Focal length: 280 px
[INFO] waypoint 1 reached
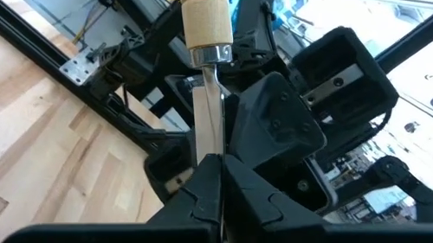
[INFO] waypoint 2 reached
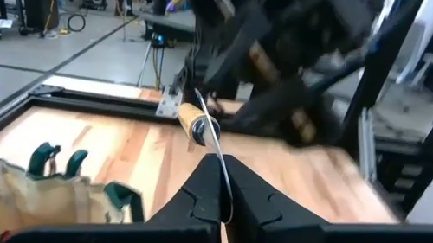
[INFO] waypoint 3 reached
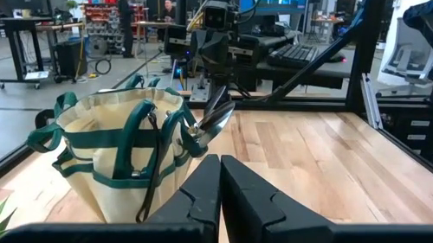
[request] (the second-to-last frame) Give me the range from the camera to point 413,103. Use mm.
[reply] approx. 3531 mm
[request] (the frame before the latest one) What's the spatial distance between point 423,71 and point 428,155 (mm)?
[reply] approx. 3400 mm
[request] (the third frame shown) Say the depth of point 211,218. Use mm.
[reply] approx. 61 mm
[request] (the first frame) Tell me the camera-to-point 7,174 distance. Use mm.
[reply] approx. 330 mm
